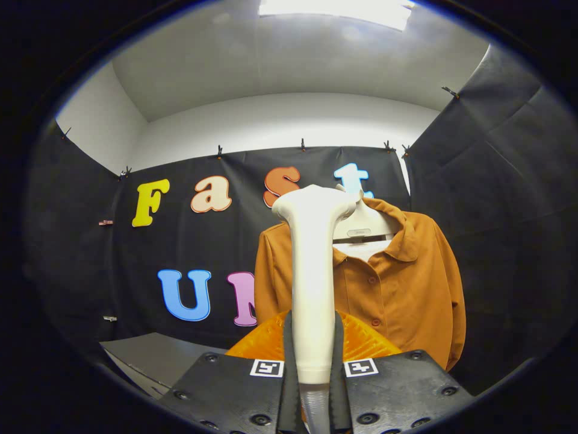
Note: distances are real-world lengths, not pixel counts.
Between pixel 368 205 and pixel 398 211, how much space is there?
0.222 ft

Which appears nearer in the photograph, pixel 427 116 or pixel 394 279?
pixel 394 279

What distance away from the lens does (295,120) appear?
1254 millimetres

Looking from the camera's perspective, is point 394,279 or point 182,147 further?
point 182,147

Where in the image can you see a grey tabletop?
[160, 355]

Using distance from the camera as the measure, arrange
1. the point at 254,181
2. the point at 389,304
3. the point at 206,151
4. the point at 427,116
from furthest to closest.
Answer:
the point at 427,116, the point at 206,151, the point at 254,181, the point at 389,304

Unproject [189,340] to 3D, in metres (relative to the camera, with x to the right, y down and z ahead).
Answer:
(-0.535, 0.696, 0.708)

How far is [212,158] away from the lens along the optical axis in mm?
1108

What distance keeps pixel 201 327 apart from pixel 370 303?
0.845 m

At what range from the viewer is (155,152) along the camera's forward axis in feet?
3.755

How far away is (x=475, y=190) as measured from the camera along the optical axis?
50.5 centimetres

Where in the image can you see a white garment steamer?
(312, 271)

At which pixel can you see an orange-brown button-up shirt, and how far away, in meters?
[401, 283], 0.304 meters

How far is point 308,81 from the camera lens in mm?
1278

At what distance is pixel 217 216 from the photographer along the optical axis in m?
0.966

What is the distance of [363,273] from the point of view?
32.2 cm

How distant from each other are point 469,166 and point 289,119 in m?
1.182

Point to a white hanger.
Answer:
[363, 228]

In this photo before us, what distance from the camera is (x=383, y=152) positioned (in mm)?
1132

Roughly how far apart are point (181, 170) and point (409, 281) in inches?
49.47

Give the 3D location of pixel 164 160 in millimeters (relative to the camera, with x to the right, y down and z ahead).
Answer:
(-873, -446, 1107)
